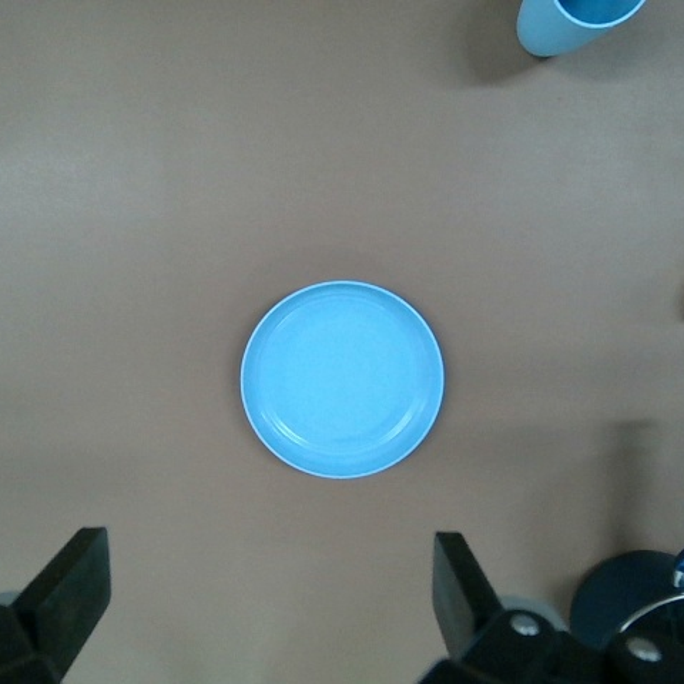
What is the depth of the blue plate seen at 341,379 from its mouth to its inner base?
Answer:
1.3 cm
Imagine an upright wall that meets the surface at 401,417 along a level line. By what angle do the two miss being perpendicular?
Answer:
16°
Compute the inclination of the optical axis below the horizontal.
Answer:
80°
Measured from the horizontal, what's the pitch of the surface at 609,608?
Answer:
84°
